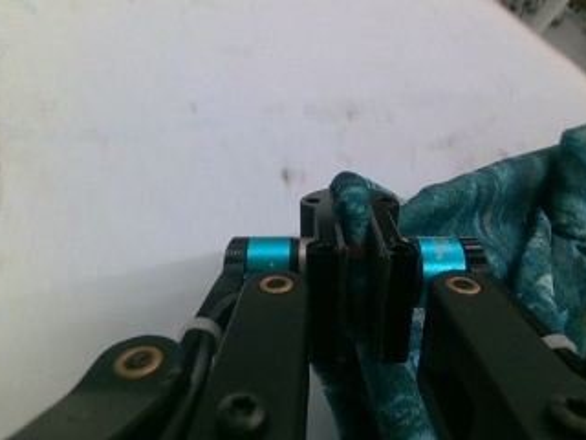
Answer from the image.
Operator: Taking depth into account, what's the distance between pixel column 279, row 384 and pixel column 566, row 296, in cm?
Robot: Approximately 19 centimetres.
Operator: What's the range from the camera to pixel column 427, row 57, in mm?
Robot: 342 millimetres.
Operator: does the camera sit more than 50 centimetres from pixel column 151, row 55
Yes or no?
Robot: no
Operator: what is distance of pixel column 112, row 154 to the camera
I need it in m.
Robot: Looks like 0.17 metres.
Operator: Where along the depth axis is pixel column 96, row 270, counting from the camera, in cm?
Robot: Pixel column 96, row 270 sits about 14 centimetres away.
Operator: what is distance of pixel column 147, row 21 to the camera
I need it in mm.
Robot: The depth is 232 millimetres.
